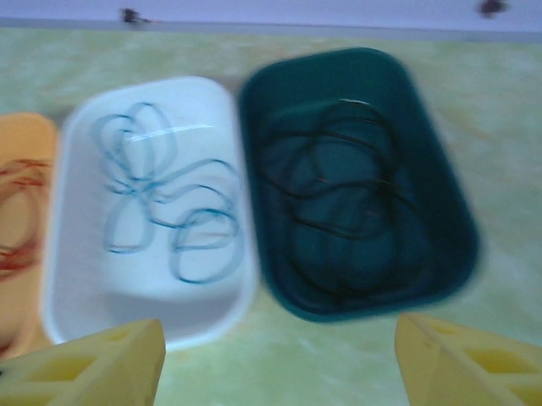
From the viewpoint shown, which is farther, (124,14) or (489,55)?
(124,14)

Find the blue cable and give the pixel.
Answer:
(162, 204)

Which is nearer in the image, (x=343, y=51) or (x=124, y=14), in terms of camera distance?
(x=343, y=51)

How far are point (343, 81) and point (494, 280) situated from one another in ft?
0.78

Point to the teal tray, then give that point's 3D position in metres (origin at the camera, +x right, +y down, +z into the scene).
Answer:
[275, 283], at (0.002, 0.058, 0.240)

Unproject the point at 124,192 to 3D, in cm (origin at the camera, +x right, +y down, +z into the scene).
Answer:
(-15.7, -1.2, 34.5)

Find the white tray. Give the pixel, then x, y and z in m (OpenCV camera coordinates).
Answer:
[80, 296], at (-0.162, 0.078, 0.275)

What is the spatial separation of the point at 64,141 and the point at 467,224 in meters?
0.35

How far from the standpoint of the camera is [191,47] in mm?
431

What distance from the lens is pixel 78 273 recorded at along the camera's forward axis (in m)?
0.28

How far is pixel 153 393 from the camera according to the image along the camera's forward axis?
89 millimetres

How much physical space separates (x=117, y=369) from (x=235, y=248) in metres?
0.24

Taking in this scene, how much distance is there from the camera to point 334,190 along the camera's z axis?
12.91 inches

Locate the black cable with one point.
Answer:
[339,204]

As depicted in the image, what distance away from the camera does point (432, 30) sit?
16.69 inches

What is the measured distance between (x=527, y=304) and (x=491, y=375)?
0.28 metres

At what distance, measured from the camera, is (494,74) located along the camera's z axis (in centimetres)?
37.4

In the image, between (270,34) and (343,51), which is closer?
(343,51)

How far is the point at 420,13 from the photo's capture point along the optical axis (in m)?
0.41

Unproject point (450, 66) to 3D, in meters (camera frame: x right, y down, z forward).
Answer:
(0.208, -0.161, 0.383)

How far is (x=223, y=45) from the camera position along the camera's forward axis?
428 mm
